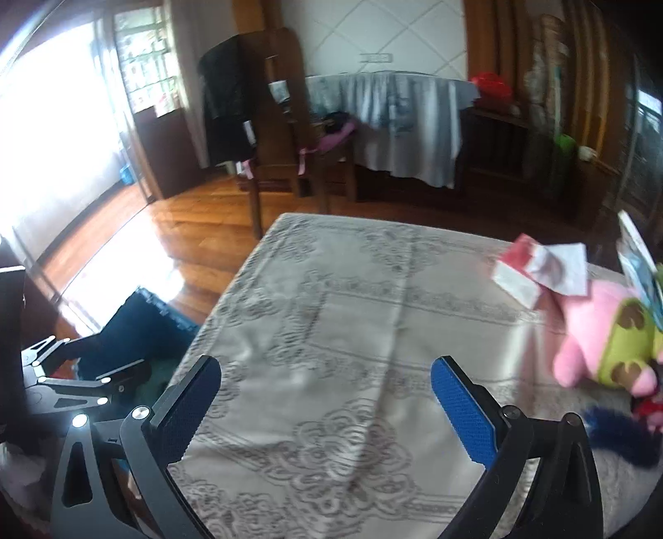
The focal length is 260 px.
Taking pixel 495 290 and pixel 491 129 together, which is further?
pixel 491 129

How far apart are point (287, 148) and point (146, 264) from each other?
1.131m

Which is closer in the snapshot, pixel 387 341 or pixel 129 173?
pixel 387 341

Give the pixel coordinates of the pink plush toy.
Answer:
(597,336)

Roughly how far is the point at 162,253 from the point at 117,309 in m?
0.817

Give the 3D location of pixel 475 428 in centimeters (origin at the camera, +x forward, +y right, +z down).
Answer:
(6.3, 4.9, 4.8)

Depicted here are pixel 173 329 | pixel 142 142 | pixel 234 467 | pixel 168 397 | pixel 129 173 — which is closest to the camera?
pixel 168 397

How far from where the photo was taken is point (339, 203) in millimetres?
1400

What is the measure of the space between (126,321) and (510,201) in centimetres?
209.1

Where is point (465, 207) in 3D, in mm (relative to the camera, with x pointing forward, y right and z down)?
(1251, 785, -430)

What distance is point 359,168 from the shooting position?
50.56 inches

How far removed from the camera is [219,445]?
232 millimetres

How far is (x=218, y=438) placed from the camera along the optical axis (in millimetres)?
238

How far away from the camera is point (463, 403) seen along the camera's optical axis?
73 mm

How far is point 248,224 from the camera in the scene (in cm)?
139.0

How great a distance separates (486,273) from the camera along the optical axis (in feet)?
1.182

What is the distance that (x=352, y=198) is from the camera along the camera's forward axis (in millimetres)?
1389

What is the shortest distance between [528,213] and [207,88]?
1.814m
